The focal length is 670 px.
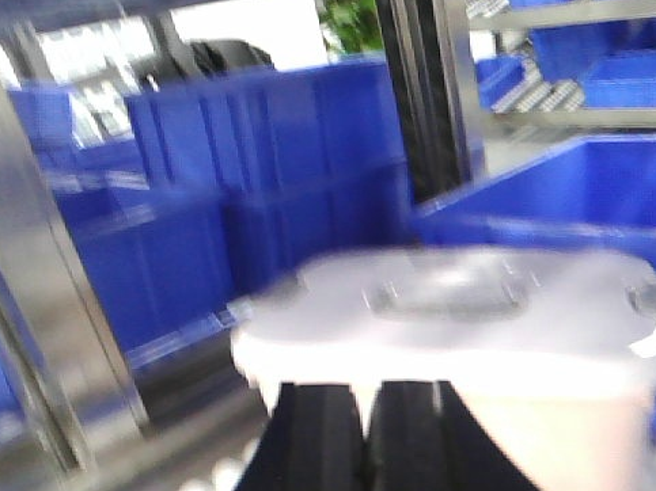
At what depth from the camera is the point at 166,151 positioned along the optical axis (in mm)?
987

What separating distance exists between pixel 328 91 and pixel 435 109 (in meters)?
0.154

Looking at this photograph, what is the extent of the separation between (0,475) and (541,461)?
0.501 metres

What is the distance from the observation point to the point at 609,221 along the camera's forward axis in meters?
0.961

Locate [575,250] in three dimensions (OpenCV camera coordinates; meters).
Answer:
(0.221, 0.004, 0.593)

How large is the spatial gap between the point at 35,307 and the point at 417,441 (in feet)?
1.674

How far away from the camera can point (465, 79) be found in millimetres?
918

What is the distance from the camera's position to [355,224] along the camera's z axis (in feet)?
3.369

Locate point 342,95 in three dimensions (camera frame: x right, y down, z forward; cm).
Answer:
(2.2, -21.8, 97.4)

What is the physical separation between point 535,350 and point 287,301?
21.8cm

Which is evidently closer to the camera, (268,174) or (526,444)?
(526,444)

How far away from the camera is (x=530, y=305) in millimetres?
493

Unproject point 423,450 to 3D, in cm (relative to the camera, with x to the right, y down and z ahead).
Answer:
(1.3, 2.9, 9.5)

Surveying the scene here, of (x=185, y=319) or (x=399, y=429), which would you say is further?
(x=185, y=319)

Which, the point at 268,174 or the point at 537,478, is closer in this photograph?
the point at 537,478

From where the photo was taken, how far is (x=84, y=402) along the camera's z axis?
588mm

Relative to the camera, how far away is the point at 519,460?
0.453 meters

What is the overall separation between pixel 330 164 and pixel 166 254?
26.8 centimetres

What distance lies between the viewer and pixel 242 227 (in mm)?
938

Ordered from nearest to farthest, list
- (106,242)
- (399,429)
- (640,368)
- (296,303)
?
(399,429)
(640,368)
(296,303)
(106,242)

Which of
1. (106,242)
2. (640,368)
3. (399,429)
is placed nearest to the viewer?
(399,429)

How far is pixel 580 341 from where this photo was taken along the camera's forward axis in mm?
432

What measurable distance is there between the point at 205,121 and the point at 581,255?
544 millimetres
